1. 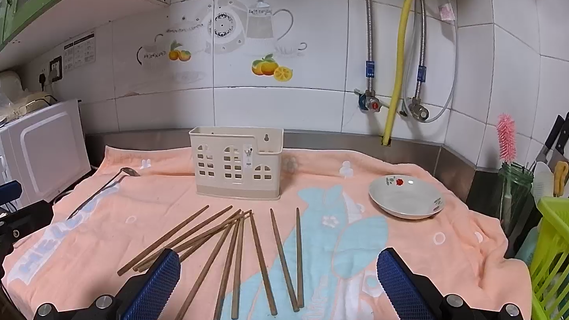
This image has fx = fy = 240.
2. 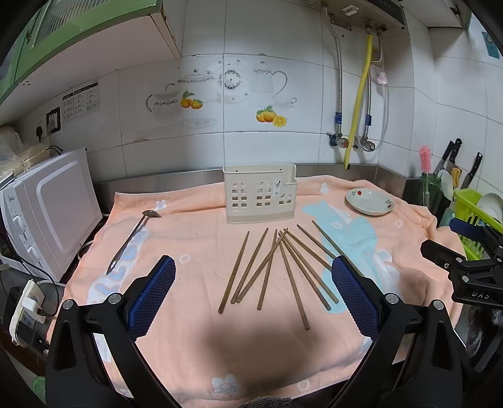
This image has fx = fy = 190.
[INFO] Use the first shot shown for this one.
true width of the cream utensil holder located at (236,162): 190 mm.
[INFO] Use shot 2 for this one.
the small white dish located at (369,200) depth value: 618 mm.
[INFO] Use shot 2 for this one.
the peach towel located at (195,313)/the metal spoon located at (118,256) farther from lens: The metal spoon.
